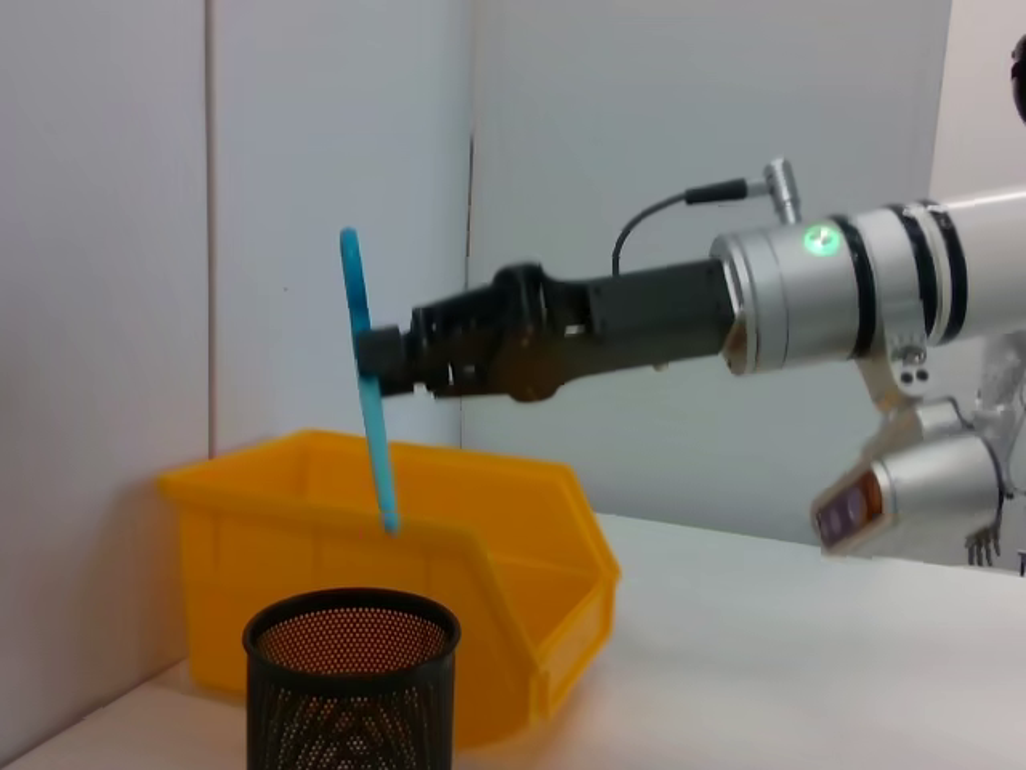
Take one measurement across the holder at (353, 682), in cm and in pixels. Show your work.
Real size ≈ 7.5 cm
Edges: (247, 678), (454, 678)
Apparent size = 454 − 247 = 207 px
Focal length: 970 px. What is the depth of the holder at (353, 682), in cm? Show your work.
Depth = focal length × real size / apparent size = 970 × 7.5 / 207 = 35.1 cm
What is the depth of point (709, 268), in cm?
39.7
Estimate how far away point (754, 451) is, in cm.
86.9
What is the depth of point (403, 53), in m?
0.74
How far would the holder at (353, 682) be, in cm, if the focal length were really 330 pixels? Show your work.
Depth = focal length × real size / apparent size = 330 × 7.5 / 207 = 12.0 cm
